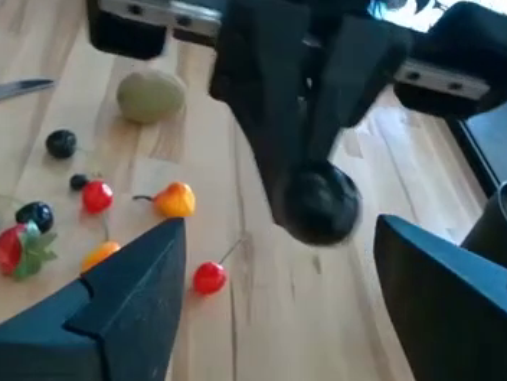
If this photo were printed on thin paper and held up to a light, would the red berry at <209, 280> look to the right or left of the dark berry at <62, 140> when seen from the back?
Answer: left
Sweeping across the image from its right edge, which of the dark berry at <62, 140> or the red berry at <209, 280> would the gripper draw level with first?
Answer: the red berry
